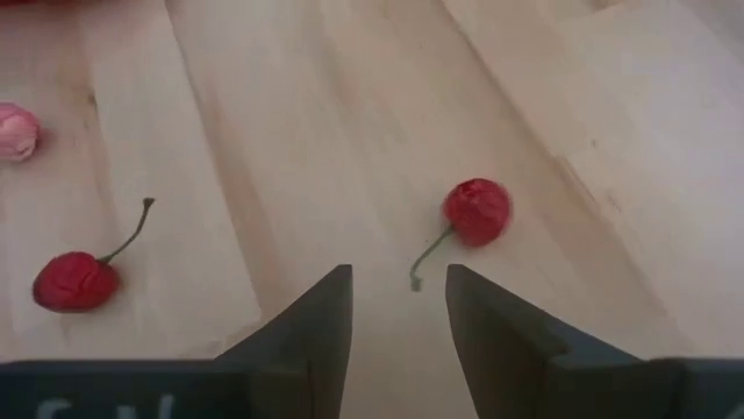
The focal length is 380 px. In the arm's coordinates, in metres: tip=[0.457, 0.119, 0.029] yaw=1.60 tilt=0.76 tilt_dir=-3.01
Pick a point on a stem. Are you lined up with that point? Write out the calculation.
Stem: pixel (434, 247)
Spot straight below the gripper: (405, 299)
Error right in the image ≈ 0.012 m
Error up in the image ≈ 0.021 m
Image right, in the arm's axes = (cos(yaw), sin(yaw)) = (cos(1.60), sin(1.60)) = (-0.029, 1.000)
Image up, in the arm's axes = (-sin(yaw), cos(yaw)) = (-1.000, -0.029)
Move = error right × image right + error up × image up = 0.012 × (-0.029, 1.000) + 0.021 × (-1.000, -0.029) = (-0.021, 0.011) m
Target = tip + move = (0.457, 0.119) + (-0.021, 0.011) = (0.436, 0.130) m
Length of the move = √((-0.021)² + 0.011²) = 0.024 m
Lined up (within 0.02 m)? 0.024 ≥ 0.02, so no
